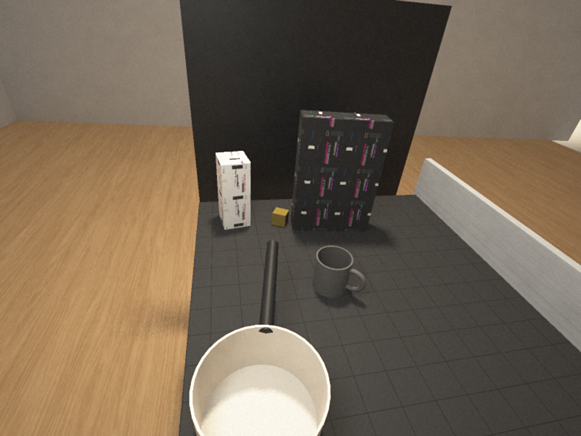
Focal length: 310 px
the block near (280, 216) depth beyond the pot near (261, 378) ... 33 cm
the box near (234, 189) depth beyond the spot at (468, 411) ... 28 cm
the spot at (174, 265) depth beyond the spot at (220, 367) ... 133 cm
the spot at (338, 230) depth beyond the spot at (255, 418) ... 40 cm
